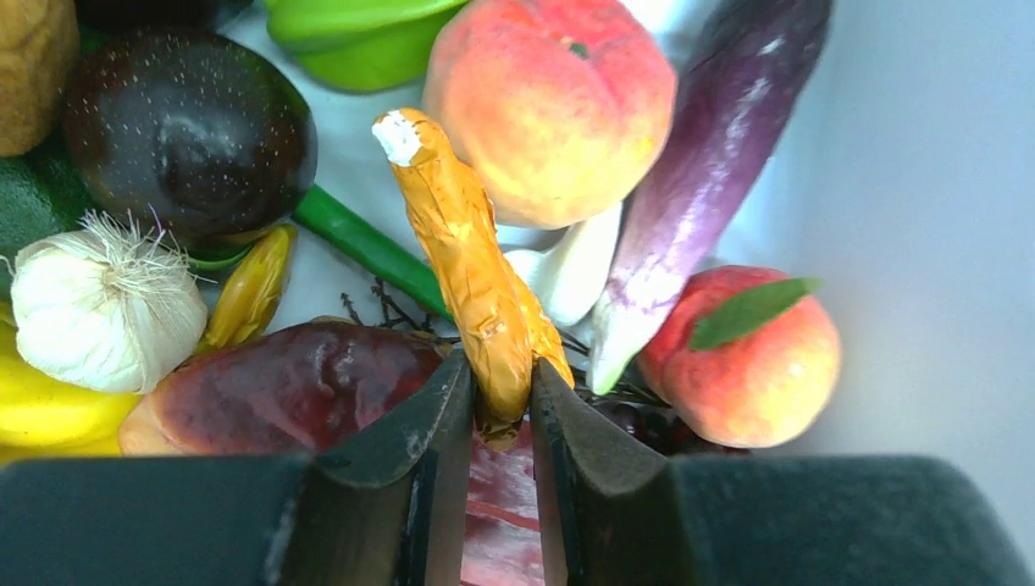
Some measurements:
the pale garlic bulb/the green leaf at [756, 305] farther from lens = the green leaf
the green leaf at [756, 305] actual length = 0.043 meters
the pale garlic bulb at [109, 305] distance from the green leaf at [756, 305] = 0.194 meters
